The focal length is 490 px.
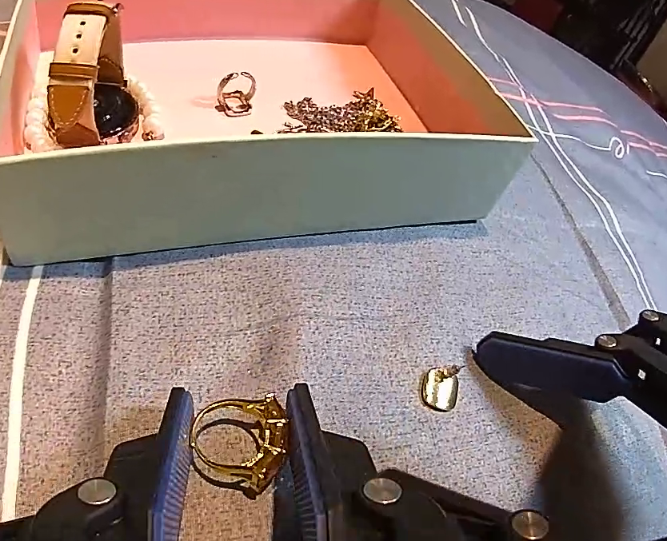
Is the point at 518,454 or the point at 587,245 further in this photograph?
the point at 587,245

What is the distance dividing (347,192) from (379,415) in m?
0.076

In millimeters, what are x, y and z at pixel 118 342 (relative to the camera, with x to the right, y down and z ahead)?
(-63, 22, 134)

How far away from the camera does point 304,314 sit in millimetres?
161

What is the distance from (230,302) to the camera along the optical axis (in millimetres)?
155

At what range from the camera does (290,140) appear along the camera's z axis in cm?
14.0

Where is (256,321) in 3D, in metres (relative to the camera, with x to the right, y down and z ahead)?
(-0.024, 0.016, 0.154)

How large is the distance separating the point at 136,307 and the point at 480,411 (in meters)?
0.120

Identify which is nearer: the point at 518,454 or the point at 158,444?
the point at 158,444

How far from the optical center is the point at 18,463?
0.339 ft

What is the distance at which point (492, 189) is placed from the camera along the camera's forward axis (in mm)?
202

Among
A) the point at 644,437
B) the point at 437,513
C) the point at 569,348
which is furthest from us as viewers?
the point at 644,437

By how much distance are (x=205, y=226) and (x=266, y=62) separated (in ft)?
0.435

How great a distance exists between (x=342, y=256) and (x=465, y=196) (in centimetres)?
6.0

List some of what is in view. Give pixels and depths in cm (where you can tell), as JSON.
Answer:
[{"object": "gold ring", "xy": [242, 442]}, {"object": "pale green box", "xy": [242, 200], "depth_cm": 15.5}, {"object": "pearl bracelet", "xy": [38, 129]}, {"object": "silver ring", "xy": [236, 94]}, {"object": "small gold pendant", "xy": [440, 388], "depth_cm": 16.1}, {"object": "tangled chain", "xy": [342, 114]}]

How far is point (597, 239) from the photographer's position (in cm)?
26.4

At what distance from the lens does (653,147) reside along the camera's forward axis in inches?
16.73

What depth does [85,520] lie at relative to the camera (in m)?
0.065
